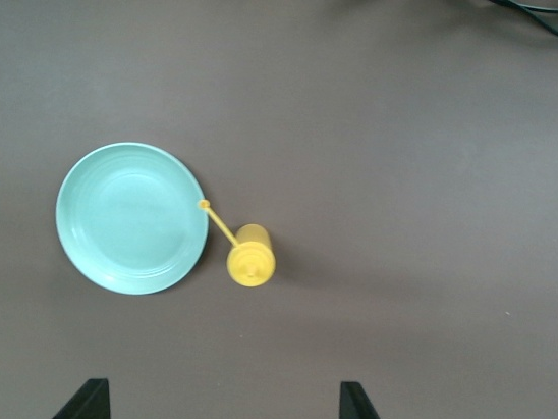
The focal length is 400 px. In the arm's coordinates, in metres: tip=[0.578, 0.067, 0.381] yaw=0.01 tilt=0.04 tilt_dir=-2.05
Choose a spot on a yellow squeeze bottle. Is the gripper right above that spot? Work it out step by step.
Yellow squeeze bottle: pixel (249, 260)
Spot straight below the gripper: (244, 271)
Gap right in the image ≈ 0.005 m
Gap up in the image ≈ 0.011 m
Image right, in the arm's axes = (cos(yaw), sin(yaw)) = (cos(0.01), sin(0.01)) = (1.000, 0.010)
Image up, in the arm's axes = (-sin(yaw), cos(yaw)) = (-0.010, 1.000)
Move = gap right × image right + gap up × image up = 0.005 × (1.000, 0.010) + 0.011 × (-0.010, 1.000) = (0.005, 0.011) m
Target = tip + move = (0.578, 0.067) + (0.005, 0.011) = (0.583, 0.078) m
Length of the move = √(0.005² + 0.011²) = 0.012 m
Lined up (within 0.02 m)? 0.012 < 0.02, so yes
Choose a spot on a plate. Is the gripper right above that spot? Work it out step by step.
Plate: pixel (132, 226)
Spot straight below the gripper: (244, 271)
Gap right in the image ≈ -0.157 m
Gap up in the image ≈ 0.033 m
Image right, in the arm's axes = (cos(yaw), sin(yaw)) = (cos(0.01), sin(0.01)) = (1.000, 0.010)
Image up, in the arm's axes = (-sin(yaw), cos(yaw)) = (-0.010, 1.000)
Move = gap right × image right + gap up × image up = -0.157 × (1.000, 0.010) + 0.033 × (-0.010, 1.000) = (-0.157, 0.031) m
Target = tip + move = (0.578, 0.067) + (-0.157, 0.031) = (0.421, 0.098) m
Length of the move = √((-0.157)² + 0.031²) = 0.160 m
Lined up (within 0.02 m)? 0.160 ≥ 0.02, so no
